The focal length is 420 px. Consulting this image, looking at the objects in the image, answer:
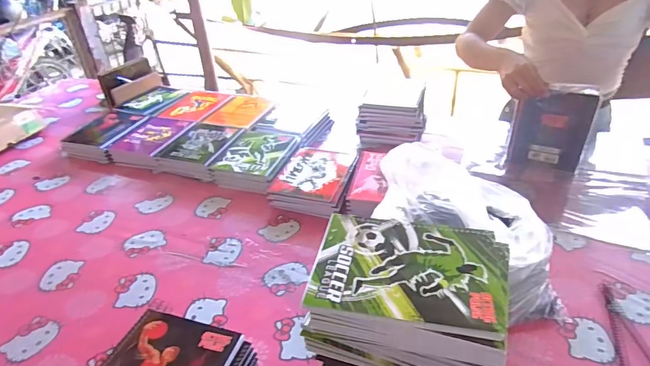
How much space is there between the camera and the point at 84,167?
1.14m

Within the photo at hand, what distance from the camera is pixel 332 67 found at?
2.00m

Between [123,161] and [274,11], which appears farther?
[274,11]

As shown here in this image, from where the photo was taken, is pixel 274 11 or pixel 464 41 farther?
pixel 274 11

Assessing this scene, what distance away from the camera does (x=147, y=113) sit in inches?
51.98

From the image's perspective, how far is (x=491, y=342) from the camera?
15.44 inches

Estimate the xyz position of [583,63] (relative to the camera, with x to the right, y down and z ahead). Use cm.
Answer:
(68.3, -31.5, 111.5)

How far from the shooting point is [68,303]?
2.481 ft

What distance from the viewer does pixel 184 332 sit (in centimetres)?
55.1

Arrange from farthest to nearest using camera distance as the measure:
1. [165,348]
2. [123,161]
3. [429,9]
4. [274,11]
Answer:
[274,11] → [429,9] → [123,161] → [165,348]

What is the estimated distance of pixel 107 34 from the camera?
2.01 m

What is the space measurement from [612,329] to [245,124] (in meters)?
0.97

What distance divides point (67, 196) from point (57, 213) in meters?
0.07

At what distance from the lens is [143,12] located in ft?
7.30

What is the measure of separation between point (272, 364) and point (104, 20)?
1.93 metres

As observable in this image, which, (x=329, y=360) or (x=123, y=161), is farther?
(x=123, y=161)

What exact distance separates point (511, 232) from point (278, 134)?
2.397 feet

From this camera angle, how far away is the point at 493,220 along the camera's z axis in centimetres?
57.7

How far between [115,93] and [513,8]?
1.28 meters

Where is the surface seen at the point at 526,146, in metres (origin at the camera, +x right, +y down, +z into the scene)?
(0.493, -0.090, 1.034)

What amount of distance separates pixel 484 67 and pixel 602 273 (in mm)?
551

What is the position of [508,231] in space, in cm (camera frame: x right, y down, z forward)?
(24.3, 6.4, 55.8)

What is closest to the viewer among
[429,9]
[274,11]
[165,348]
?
[165,348]
